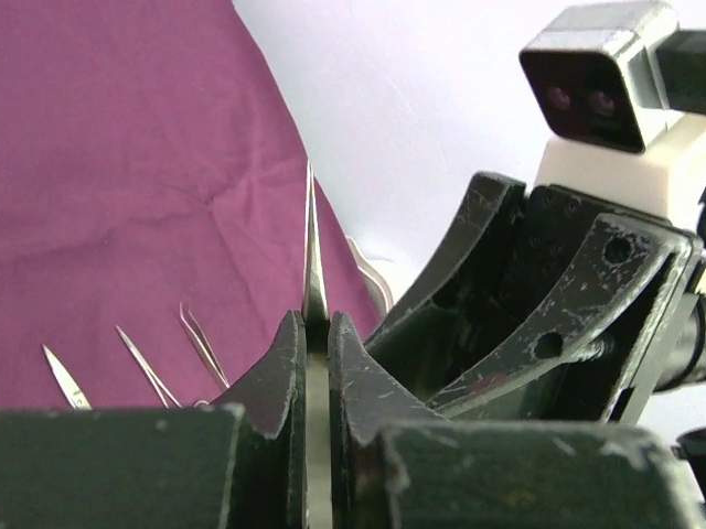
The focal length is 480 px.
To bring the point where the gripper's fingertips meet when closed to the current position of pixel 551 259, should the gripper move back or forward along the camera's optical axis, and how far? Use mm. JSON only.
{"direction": "forward", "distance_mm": 27}

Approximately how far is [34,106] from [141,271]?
157 millimetres

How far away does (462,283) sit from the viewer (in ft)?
0.609

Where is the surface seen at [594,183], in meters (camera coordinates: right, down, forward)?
(0.084, -0.029, 0.173)

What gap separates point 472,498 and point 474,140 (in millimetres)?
707

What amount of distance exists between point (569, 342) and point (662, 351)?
0.126ft

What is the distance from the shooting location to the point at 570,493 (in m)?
0.032

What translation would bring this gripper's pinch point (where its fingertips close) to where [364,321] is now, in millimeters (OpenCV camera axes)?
(26, 66, 572)

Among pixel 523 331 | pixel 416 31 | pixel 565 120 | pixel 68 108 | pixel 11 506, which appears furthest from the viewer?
pixel 416 31

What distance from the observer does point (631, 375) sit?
15.3 centimetres

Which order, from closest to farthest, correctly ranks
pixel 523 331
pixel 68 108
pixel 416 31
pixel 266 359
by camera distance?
pixel 266 359 < pixel 523 331 < pixel 68 108 < pixel 416 31

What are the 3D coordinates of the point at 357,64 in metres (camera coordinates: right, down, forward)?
(0.006, -0.300, 0.714)

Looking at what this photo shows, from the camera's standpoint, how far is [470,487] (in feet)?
0.105

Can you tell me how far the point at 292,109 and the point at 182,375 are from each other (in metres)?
0.504

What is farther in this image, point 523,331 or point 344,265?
point 344,265

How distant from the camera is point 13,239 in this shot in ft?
1.035

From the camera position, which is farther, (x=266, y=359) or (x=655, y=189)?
(x=655, y=189)

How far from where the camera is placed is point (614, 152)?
166 mm

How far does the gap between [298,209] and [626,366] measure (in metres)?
0.553

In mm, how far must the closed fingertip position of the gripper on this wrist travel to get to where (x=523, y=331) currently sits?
63

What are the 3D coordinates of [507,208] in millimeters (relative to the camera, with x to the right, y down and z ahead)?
(58, -21, 184)

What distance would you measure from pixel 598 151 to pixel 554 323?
0.067m

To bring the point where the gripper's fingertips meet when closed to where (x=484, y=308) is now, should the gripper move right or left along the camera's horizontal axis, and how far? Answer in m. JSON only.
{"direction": "right", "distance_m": 0.063}

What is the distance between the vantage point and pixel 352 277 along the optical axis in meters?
0.735

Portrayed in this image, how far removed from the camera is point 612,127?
16.0cm

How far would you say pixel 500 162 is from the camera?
2.257ft

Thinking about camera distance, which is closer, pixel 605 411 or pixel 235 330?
pixel 605 411
